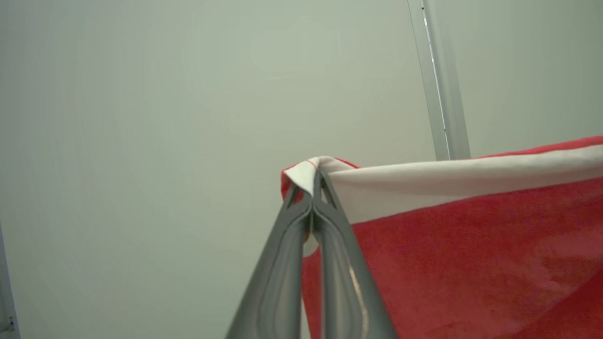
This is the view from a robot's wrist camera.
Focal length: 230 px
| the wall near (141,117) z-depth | 45.6 cm |
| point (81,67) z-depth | 43.6 cm |
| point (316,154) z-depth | 45.9 cm |
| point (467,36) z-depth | 46.2 cm |
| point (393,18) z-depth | 45.7 cm |
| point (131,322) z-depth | 46.9 cm |
